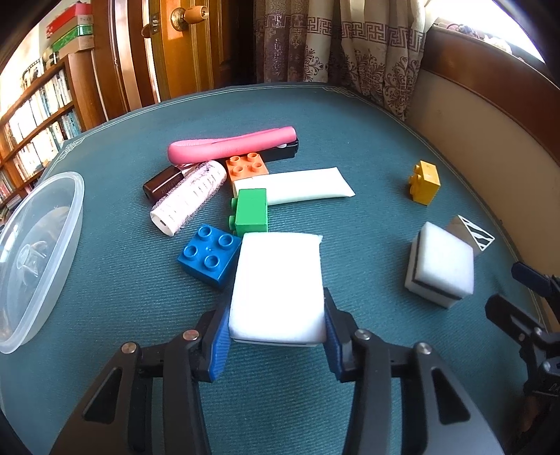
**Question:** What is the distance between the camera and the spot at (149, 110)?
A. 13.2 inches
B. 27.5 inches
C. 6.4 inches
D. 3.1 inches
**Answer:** A

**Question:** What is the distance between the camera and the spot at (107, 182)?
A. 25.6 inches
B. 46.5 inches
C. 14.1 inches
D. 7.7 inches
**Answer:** D

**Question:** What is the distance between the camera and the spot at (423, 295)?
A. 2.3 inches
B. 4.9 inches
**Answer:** B

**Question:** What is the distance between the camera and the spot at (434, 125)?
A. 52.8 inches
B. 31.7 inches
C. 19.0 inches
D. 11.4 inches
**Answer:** D

